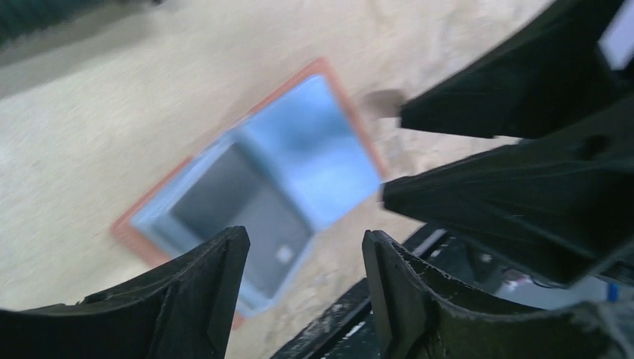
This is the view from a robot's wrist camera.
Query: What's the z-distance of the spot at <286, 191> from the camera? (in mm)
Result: It's roughly 207 mm from the lens.
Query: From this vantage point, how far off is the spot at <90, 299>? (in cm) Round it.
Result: 7 cm.
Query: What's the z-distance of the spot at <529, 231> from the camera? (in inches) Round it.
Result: About 5 in.
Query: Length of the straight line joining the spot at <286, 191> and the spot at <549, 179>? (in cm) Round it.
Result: roughly 14 cm
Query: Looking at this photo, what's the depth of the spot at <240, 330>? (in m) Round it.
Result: 0.22 m, roughly.
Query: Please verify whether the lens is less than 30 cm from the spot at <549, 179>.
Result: yes
